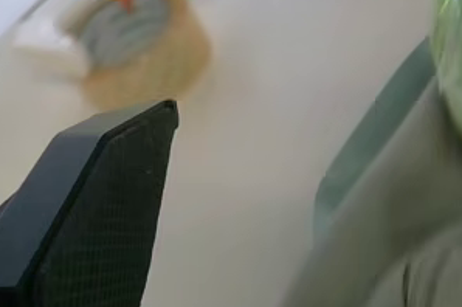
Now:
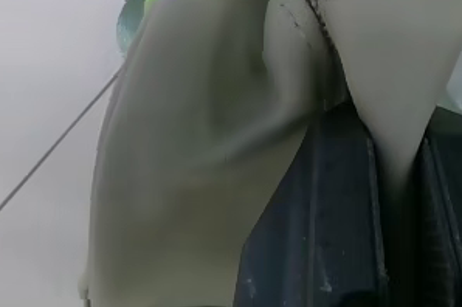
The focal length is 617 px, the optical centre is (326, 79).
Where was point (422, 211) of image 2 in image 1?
on the gripper
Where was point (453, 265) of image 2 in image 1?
on the gripper
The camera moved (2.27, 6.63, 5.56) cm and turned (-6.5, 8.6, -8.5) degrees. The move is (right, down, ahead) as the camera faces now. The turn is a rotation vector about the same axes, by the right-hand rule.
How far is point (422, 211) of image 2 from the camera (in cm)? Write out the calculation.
Same point in image 1: it moves with the camera, so can't triangulate
Depth by eye ≈ 7.0 cm
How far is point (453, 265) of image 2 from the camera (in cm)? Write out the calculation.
Same point in image 1: it moves with the camera, so can't triangulate
Depth by eye ≈ 6.2 cm
